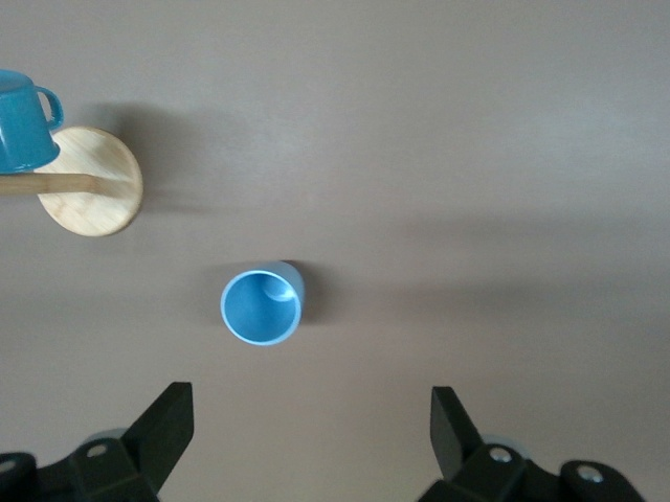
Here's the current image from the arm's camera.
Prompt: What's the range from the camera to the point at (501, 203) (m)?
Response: Estimated at 0.471 metres.

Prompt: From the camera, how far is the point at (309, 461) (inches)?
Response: Looks like 21.7 inches.

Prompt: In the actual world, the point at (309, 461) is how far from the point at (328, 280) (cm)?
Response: Close to 25.8 centimetres.

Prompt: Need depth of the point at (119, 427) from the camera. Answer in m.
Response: Roughly 0.560 metres from the viewpoint.

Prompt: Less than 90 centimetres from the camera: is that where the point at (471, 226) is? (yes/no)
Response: yes

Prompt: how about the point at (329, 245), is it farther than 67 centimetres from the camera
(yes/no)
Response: no

